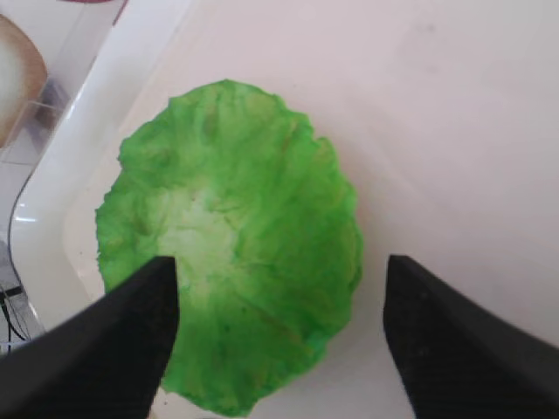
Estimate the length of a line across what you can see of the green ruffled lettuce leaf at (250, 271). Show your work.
Real size ≈ 11.6 cm
Edge pixels: (159, 114), (307, 369)
Size in pixels = √((307 - 159)² + (369 - 114)²) = 295 px
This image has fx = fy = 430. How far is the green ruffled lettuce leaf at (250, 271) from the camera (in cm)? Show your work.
Depth = focal length × real size / size in pixels = 430 × 11.6 / 295 = 16.9 cm
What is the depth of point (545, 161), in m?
0.127
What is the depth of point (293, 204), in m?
0.147
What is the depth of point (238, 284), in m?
0.155
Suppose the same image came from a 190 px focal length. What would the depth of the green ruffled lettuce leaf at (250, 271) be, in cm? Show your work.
Depth = focal length × real size / size in pixels = 190 × 11.6 / 295 = 7.5 cm
